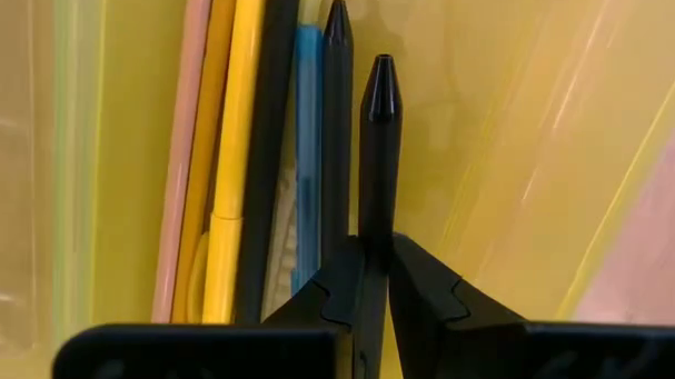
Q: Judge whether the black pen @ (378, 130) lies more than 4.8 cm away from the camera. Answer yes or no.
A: yes
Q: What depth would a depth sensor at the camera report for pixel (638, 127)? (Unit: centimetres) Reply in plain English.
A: The camera is separated from pixel (638, 127) by 13.1 cm.
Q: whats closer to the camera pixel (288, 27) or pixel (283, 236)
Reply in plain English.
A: Of the two, pixel (288, 27) and pixel (283, 236), the one nearest the camera is pixel (288, 27).
